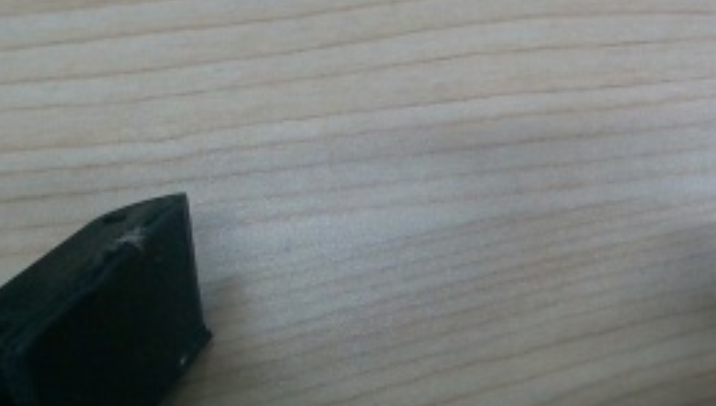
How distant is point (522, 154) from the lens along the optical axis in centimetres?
10.8

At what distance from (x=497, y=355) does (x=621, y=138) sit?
0.047 metres

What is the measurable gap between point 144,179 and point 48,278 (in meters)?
0.048

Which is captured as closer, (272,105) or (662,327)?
(662,327)

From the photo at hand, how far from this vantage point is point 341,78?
119 mm

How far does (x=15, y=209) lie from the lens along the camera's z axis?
0.377 ft

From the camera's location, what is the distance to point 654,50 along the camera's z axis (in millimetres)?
114

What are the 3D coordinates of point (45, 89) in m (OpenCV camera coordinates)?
(-0.062, -0.023, 0.126)

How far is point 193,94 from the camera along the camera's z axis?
12.1 cm

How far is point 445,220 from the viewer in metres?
0.105

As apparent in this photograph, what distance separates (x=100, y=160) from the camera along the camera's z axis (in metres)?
0.117

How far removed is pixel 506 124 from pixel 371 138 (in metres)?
0.026

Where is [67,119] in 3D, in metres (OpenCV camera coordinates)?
(-0.056, -0.016, 0.122)

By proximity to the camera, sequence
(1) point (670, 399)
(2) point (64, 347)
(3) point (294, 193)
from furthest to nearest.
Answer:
1. (3) point (294, 193)
2. (1) point (670, 399)
3. (2) point (64, 347)

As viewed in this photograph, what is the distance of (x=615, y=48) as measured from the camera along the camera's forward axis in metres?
0.116

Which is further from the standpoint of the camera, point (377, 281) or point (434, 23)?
point (434, 23)

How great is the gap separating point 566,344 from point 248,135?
0.226ft

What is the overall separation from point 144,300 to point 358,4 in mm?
78

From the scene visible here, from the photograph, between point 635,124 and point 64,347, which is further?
point 635,124

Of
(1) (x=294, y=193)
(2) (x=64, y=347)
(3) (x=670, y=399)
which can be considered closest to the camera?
(2) (x=64, y=347)

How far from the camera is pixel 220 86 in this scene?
122 mm

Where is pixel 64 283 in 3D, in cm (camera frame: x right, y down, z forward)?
(-3.1, 0.9, 6.7)
